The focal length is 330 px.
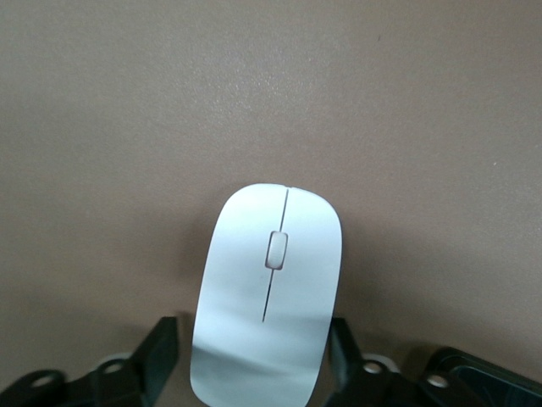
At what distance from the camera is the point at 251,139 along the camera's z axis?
0.517 ft

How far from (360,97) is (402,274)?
0.291 ft

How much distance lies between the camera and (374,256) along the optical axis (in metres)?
0.16

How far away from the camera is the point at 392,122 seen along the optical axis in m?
0.16

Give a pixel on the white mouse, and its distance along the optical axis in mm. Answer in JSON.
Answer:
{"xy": [267, 297], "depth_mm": 144}

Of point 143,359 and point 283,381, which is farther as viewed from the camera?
point 283,381

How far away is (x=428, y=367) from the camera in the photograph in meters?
0.16

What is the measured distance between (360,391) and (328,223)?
0.07 m

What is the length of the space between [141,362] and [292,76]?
5.33 inches

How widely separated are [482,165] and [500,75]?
0.04m

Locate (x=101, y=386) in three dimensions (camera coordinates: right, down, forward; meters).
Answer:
(-0.054, 0.056, 0.101)

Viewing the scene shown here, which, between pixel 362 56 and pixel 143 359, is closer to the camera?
pixel 143 359

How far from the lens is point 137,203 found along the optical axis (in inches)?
6.36

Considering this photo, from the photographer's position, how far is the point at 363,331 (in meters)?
0.17

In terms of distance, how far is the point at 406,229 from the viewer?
0.16m

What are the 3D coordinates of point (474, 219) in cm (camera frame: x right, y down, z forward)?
(9.9, 0.6, 16.0)

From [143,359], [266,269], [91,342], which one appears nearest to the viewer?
[143,359]

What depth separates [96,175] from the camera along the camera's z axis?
16.1 cm
